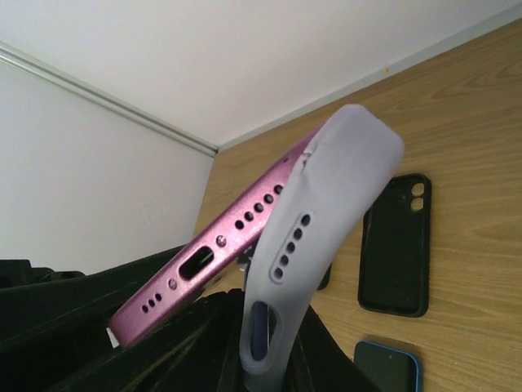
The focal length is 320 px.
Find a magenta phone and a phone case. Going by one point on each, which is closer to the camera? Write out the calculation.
Magenta phone: at (178, 283), depth ≈ 7.1 cm
Phone case: at (352, 157), depth ≈ 5.1 cm
Comparison: 5.1 < 7.1
Closer: phone case
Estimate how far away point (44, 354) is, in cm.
11.5
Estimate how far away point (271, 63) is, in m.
0.530
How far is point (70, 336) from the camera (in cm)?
12.3
